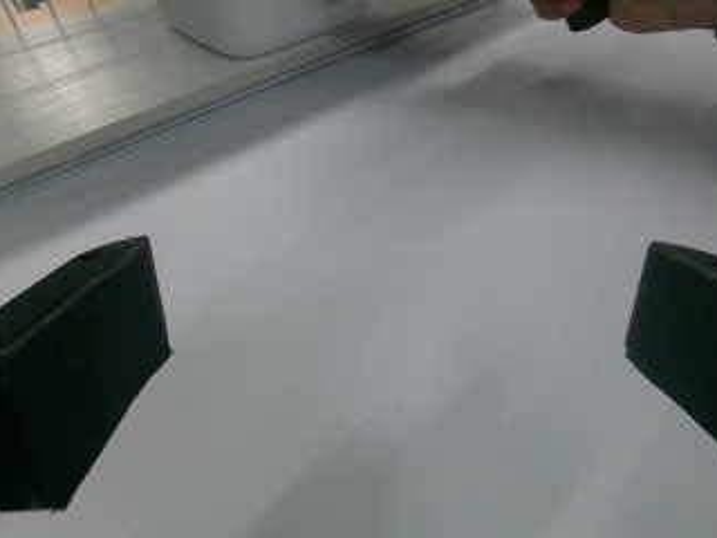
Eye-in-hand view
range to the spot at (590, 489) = 13.7 cm
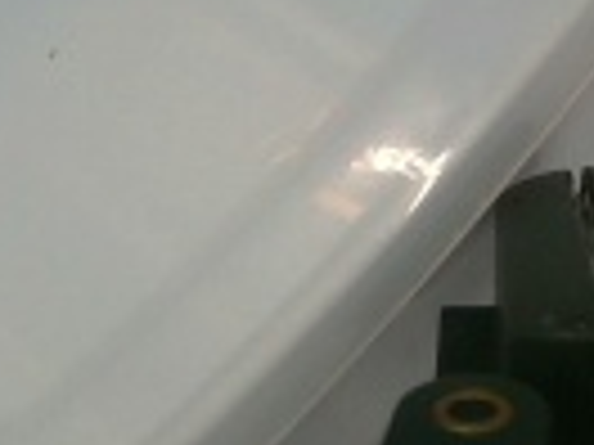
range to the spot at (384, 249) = 9.3 cm
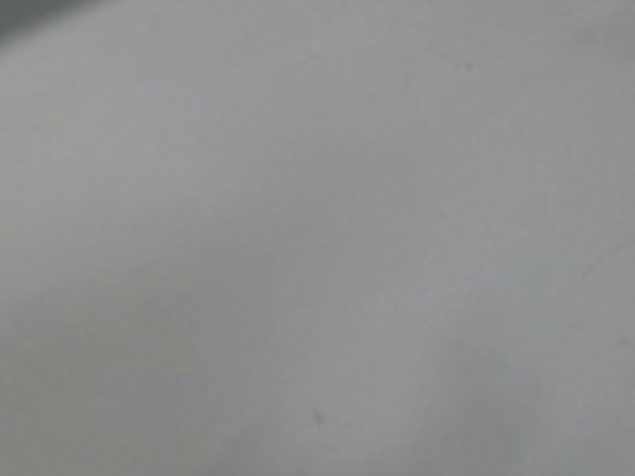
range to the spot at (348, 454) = 13.9 cm
